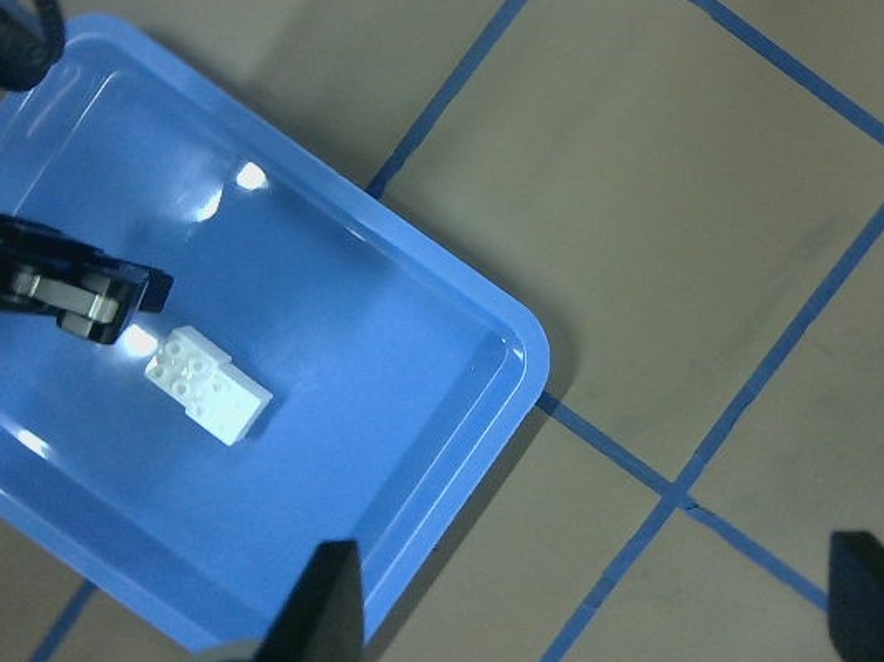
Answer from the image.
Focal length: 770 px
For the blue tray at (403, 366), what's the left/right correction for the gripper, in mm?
Maybe 90 mm left.

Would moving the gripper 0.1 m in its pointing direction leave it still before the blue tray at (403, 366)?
Yes

